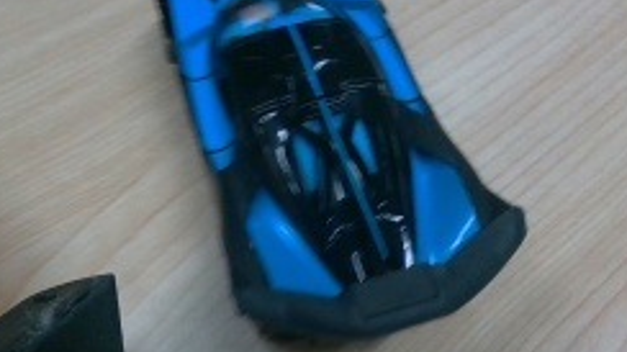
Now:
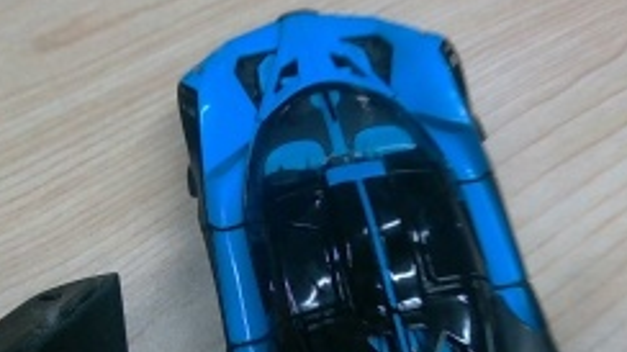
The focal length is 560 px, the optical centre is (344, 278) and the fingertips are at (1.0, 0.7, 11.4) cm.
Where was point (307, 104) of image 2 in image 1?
out of view
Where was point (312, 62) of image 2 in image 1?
out of view
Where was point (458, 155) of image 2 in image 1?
[367, 23]
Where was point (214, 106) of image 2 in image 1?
[183, 0]
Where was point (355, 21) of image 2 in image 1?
out of view
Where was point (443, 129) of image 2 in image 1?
[354, 8]
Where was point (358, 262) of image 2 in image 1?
[293, 75]
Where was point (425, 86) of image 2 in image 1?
out of view
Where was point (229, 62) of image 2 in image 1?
out of view
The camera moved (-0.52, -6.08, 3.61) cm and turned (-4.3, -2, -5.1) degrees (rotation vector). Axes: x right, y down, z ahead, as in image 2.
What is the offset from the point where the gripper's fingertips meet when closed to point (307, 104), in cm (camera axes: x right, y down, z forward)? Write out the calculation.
In image 1: out of view, so can't triangulate
Depth by eye ~ 12.3 cm
Right of the camera = (x - centre x) * depth / focal length = (307 - 344) * 12.3 / 560 = -0.8 cm
Down from the camera = (y - centre y) * depth / focal length = (104 - 278) * 12.3 / 560 = -3.8 cm
Offset = (right, down, depth) - fingertips = (-0.8, -3.8, 12.3) - (1.0, 0.7, 11.4) = (-1.8, -4.5, 0.9) cm
Between the fingers? no
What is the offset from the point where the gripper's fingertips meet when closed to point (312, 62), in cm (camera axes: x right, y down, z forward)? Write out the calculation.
In image 1: out of view, so can't triangulate
Depth by eye ~ 12.9 cm
Right of the camera = (x - centre x) * depth / focal length = (312 - 344) * 12.9 / 560 = -0.7 cm
Down from the camera = (y - centre y) * depth / focal length = (62 - 278) * 12.9 / 560 = -5.0 cm
Offset = (right, down, depth) - fingertips = (-0.7, -5.0, 12.9) - (1.0, 0.7, 11.4) = (-1.7, -5.7, 1.5) cm
Between the fingers? no
